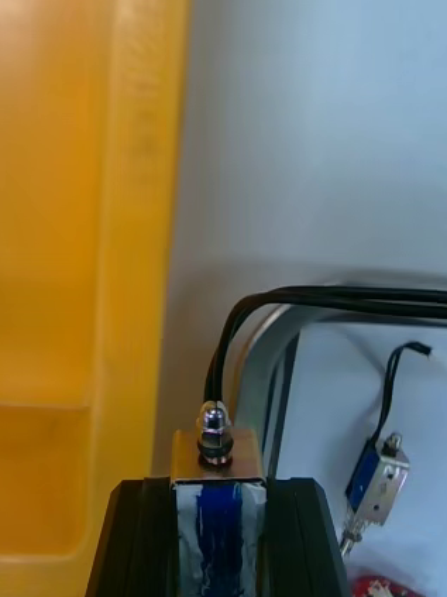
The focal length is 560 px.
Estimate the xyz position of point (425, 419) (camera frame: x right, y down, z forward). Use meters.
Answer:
(0.083, 0.049, 0.234)

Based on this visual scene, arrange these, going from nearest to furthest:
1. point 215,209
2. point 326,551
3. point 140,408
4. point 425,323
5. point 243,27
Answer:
point 326,551 → point 140,408 → point 243,27 → point 215,209 → point 425,323

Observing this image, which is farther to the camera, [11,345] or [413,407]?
[413,407]

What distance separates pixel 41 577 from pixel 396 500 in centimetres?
15.2

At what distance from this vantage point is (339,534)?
250 mm

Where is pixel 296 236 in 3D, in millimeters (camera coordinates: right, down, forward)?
(27, -23, 202)

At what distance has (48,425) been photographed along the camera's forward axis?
8.10 inches

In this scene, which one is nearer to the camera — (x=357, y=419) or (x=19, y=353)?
(x=19, y=353)

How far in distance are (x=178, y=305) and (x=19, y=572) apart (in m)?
0.10

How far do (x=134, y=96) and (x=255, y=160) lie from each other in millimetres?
80

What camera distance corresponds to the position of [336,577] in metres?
0.08

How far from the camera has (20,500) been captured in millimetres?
174

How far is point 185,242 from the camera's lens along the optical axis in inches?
7.84

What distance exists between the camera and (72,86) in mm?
174

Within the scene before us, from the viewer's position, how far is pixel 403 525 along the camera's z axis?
25.2 centimetres

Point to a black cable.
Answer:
(363, 304)

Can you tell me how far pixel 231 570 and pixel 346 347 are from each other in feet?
0.42

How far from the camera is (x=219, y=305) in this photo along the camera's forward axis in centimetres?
20.9
